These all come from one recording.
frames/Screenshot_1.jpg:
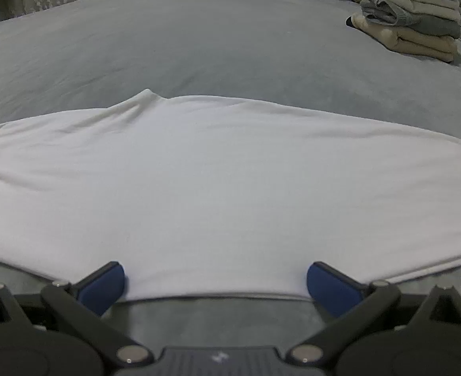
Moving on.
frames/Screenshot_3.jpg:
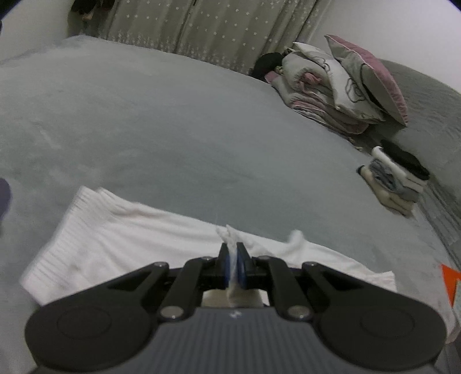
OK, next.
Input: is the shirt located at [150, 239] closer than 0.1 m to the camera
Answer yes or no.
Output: no
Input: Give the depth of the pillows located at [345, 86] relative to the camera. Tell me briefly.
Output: Roughly 0.845 m from the viewpoint.
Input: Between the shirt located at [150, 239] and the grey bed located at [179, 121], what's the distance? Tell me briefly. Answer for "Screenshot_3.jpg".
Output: 0.273 m
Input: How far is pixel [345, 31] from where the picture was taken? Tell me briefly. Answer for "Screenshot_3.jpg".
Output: Around 1.442 m.
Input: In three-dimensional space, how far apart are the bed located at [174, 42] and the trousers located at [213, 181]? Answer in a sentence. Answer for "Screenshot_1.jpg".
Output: I'd say 0.322 m.
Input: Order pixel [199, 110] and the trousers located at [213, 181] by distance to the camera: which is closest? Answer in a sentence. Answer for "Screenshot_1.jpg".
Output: The trousers located at [213, 181] are the nearer one.
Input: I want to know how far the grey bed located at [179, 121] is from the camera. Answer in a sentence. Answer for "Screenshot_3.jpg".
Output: The depth is 0.377 m.
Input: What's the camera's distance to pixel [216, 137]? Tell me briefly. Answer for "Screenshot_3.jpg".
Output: Depth: 0.383 m.
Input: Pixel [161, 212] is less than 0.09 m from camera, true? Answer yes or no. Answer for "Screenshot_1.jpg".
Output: no
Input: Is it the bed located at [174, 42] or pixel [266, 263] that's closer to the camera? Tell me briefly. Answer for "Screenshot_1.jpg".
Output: Pixel [266, 263].
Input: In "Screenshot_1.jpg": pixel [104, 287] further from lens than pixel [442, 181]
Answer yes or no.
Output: no
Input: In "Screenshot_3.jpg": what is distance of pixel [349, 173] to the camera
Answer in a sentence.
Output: The camera is 0.583 m from pixel [349, 173].
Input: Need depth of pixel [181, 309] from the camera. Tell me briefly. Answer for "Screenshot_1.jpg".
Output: Close to 0.133 m.
